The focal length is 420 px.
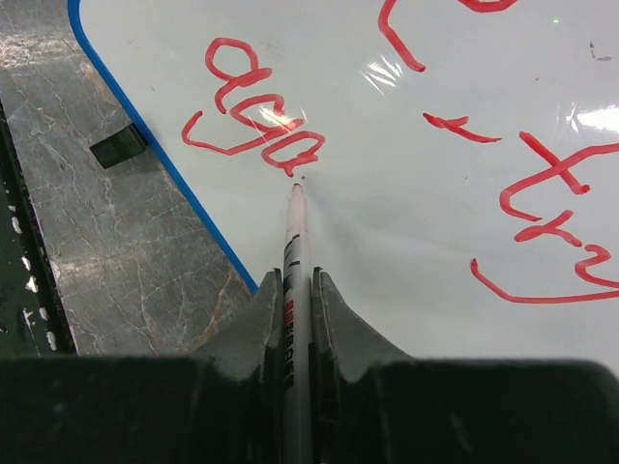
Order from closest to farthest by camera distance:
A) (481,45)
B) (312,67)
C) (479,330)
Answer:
(481,45) → (312,67) → (479,330)

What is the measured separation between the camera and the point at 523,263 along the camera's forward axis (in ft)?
0.59

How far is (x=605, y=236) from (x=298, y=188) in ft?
0.41

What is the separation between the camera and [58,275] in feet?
0.75

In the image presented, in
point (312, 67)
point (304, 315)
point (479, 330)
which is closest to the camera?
point (304, 315)

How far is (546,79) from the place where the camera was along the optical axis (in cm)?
14.2

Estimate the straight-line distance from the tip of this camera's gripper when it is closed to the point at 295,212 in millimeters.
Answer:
31

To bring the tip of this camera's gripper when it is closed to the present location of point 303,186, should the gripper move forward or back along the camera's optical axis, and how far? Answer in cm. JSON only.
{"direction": "forward", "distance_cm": 4.7}

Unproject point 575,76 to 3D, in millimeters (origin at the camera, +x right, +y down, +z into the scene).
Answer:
(89, -52, 139)

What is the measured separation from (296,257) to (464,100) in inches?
3.34

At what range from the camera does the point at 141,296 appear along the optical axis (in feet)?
0.80

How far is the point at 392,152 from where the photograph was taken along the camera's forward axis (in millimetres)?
174

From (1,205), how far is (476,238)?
235 mm

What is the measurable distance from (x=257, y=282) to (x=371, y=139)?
109 millimetres

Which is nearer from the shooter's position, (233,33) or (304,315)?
(304,315)

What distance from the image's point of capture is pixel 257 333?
0.292 feet

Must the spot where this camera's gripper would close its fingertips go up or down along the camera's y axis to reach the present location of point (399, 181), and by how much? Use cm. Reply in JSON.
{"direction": "up", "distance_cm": 3.9}

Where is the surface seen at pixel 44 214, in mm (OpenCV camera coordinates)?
(-142, -10, 221)

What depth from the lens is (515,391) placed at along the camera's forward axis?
3.2cm

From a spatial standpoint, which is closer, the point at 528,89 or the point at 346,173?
the point at 528,89

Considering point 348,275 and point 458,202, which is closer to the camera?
point 458,202

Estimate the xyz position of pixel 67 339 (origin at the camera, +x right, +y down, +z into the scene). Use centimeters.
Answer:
(-13.8, 6.2, 23.6)

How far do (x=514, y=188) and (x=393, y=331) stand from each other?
9.8 centimetres

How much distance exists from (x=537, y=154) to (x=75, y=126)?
0.718 ft

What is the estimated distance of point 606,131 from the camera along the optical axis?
5.66 inches

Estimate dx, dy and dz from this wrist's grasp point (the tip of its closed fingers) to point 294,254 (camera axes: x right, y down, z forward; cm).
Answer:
(-0.2, -0.9, 0.0)

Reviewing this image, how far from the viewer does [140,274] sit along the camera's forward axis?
0.24 meters
